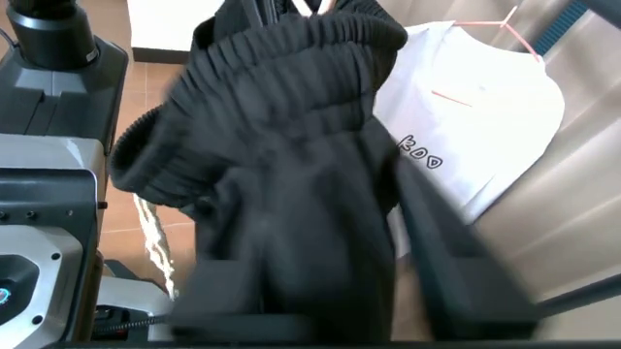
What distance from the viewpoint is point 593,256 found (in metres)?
0.58

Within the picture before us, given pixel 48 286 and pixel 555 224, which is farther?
pixel 555 224

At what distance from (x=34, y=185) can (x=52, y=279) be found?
12.5 cm

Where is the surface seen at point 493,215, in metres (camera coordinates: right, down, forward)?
(0.456, 0.099, 0.752)

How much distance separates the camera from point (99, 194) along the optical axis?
15.38 inches

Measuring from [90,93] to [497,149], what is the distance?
0.76 meters

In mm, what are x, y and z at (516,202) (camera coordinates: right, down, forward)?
(477, 61, 699)

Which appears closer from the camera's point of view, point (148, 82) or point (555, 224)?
point (555, 224)

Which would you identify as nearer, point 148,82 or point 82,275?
point 82,275

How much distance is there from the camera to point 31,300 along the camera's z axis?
0.29 m

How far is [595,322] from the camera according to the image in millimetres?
588

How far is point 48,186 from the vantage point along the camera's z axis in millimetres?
365

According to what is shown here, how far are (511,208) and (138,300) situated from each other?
1.00m

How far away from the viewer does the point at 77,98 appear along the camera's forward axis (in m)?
0.44

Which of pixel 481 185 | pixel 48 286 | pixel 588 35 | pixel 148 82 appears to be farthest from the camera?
pixel 148 82

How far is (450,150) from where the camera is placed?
69.2 centimetres

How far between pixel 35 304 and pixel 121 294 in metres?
0.68

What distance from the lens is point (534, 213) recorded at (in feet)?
2.21

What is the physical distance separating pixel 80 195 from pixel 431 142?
638mm

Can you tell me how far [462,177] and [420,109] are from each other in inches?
8.86

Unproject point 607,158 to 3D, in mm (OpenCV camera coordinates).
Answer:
(538, -30, 545)

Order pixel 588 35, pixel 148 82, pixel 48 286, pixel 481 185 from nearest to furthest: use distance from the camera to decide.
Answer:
pixel 48 286
pixel 588 35
pixel 481 185
pixel 148 82

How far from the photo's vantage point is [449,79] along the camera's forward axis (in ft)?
1.94
